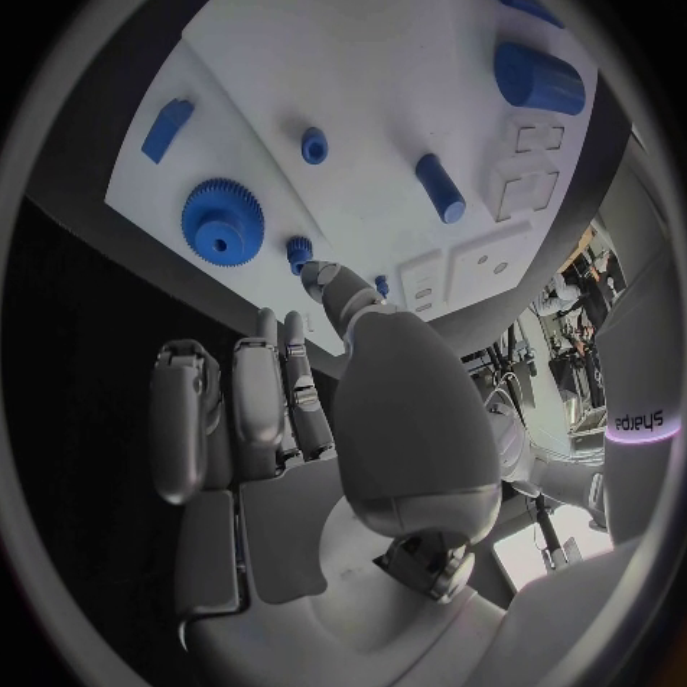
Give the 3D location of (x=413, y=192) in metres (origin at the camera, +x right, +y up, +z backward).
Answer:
(0.049, 0.083, -0.114)

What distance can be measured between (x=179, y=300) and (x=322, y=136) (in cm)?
20.3

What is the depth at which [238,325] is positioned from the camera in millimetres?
237

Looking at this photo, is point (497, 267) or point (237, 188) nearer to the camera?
point (237, 188)

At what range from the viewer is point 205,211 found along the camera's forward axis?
3.61 inches

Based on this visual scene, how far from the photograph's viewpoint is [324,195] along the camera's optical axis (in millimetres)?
108

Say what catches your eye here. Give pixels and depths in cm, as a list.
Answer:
- large blue gear (221, 221): 9.5 cm
- small blue gear (300, 254): 14.4 cm

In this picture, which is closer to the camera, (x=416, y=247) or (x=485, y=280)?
(x=416, y=247)

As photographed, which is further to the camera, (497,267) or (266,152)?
(497,267)

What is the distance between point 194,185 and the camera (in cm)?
8.5

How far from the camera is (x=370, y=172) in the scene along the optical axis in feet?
0.326

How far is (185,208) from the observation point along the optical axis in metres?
0.086

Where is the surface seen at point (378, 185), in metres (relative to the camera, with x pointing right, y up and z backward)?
(0.023, 0.081, -0.107)

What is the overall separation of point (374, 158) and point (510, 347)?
946 mm

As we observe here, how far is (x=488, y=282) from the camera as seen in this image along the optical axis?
23.7cm

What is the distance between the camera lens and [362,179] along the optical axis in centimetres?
10.3

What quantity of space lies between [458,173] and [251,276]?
18.5cm
